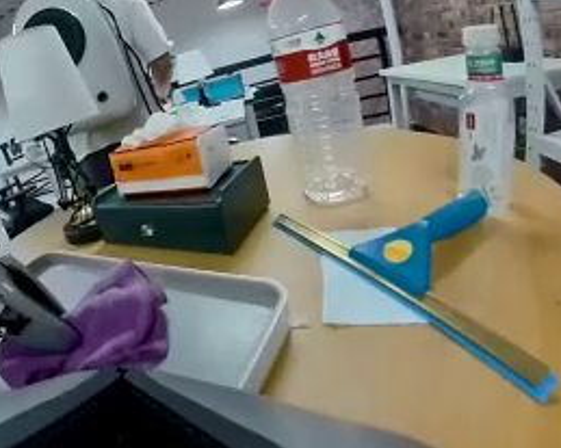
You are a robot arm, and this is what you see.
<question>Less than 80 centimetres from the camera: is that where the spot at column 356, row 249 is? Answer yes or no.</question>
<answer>yes</answer>
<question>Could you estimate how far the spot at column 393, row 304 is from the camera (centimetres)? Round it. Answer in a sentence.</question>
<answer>The camera sees the spot at column 393, row 304 at a depth of 31 centimetres.</answer>
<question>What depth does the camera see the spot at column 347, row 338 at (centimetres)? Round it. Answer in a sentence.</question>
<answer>Relative to the camera, the spot at column 347, row 338 sits at a depth of 28 centimetres.</answer>
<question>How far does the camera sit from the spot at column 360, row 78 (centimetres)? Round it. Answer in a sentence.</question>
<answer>From the lens, the spot at column 360, row 78 is about 317 centimetres away.</answer>
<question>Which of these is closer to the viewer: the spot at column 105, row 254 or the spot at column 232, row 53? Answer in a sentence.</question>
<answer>Between the spot at column 105, row 254 and the spot at column 232, row 53, the one closer to the camera is the spot at column 105, row 254.</answer>
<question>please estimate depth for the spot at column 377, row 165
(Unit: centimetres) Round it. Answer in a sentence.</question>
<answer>From the lens, the spot at column 377, row 165 is about 60 centimetres away.</answer>
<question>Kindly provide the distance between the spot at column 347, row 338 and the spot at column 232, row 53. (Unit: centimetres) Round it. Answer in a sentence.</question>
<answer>The straight-line distance between the spot at column 347, row 338 and the spot at column 232, row 53 is 535 centimetres.</answer>
